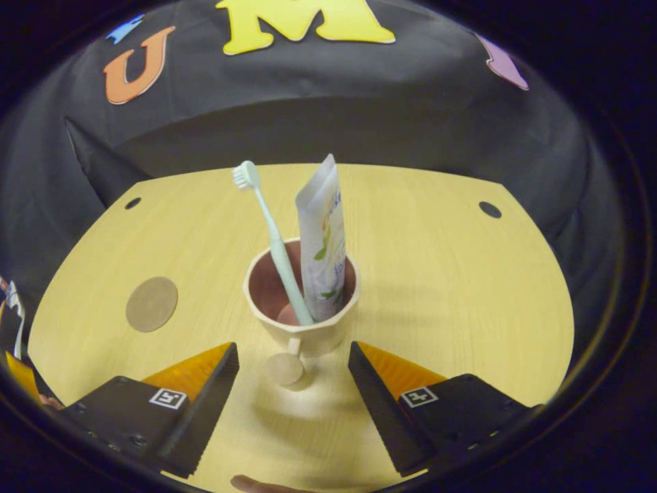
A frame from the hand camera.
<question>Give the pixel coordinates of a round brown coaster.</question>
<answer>x=151, y=303</answer>
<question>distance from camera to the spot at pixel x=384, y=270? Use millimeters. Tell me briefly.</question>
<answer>It's about 261mm away.</answer>
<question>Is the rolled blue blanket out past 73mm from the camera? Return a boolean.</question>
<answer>I don't see any rolled blue blanket in this image.</answer>
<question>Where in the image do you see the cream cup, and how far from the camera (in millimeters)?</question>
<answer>x=324, y=335, 137mm</answer>
